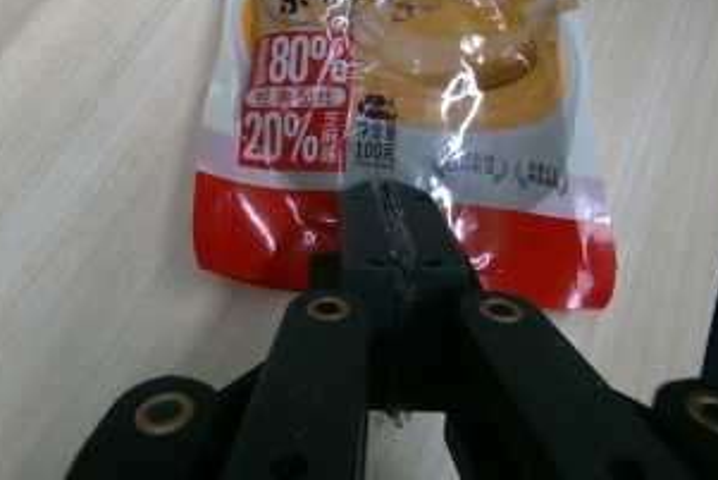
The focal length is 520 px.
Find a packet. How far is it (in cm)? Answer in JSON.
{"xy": [401, 70], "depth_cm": 10.9}
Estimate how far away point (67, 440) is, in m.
0.098
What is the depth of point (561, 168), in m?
0.116
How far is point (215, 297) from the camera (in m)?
0.109
